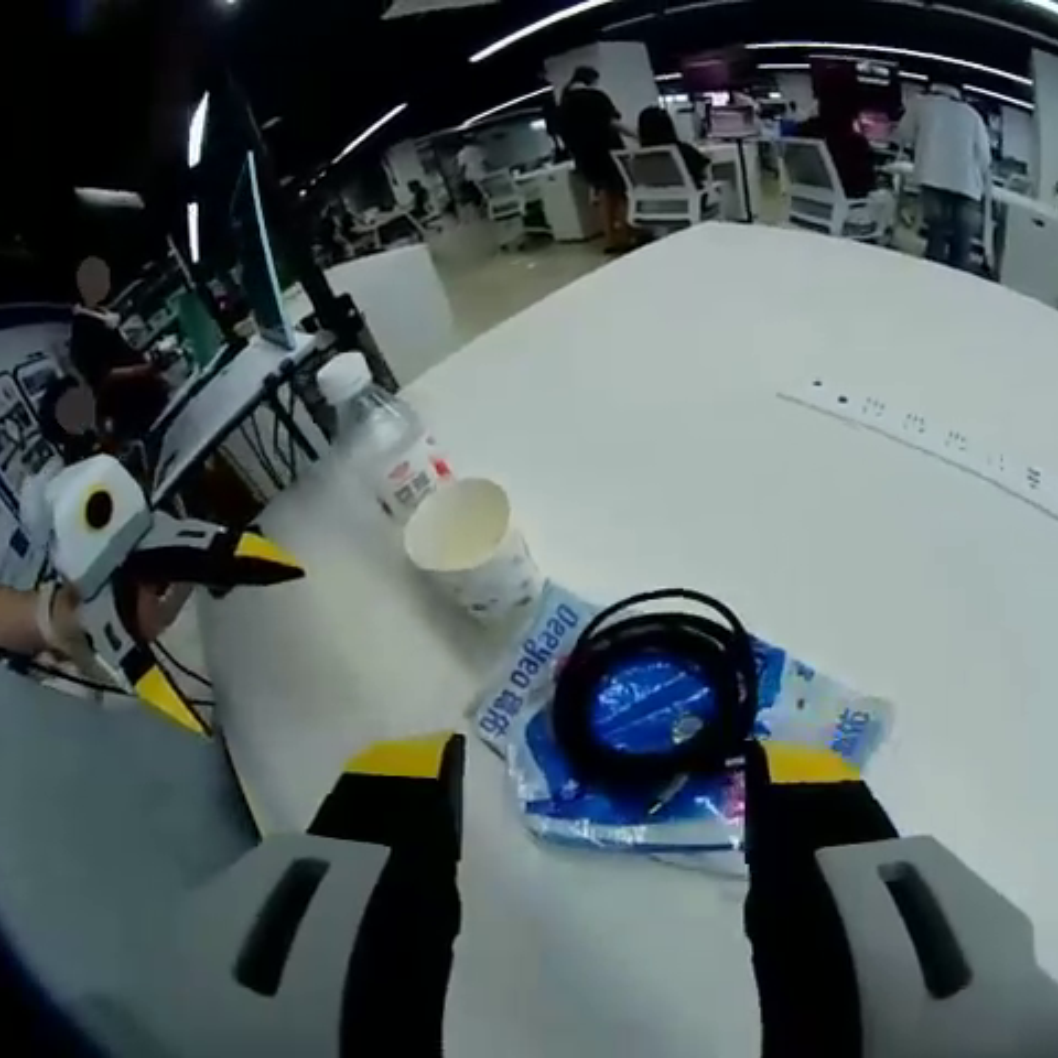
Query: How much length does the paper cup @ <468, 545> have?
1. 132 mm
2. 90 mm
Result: 2
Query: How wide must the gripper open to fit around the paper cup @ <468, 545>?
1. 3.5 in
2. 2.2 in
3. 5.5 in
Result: 2
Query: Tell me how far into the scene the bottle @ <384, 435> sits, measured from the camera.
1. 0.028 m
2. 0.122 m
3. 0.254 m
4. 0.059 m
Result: 3
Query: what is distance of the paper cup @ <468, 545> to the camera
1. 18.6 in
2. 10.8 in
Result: 2
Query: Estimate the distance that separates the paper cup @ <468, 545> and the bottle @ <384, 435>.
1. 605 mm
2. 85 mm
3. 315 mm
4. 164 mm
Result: 2
